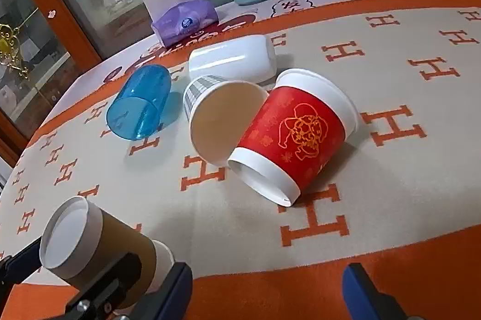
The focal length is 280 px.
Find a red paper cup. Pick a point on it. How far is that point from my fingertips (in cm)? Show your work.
Where the fingertips would meet: at (269, 270), depth ≈ 12.9 cm
Red paper cup: at (305, 118), depth ≈ 16.8 cm
Ahead = object depth - fingertip depth = 16.8 - 12.9 = 3.9 cm
Right of the fingertips ≈ 2.3 cm
Down from the fingertips ≈ -8.3 cm
Distance = sqrt(ahead^2 + right^2 + down^2) = sqrt(3.9^2 + 2.3^2 + (-8.3)^2) = 9.5 cm
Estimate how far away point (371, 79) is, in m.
0.258
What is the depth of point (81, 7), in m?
0.577
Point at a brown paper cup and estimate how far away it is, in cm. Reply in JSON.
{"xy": [81, 238], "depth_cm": 13.1}
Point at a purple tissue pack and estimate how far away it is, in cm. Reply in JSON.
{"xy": [183, 19], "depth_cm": 49.1}
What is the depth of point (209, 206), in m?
0.225
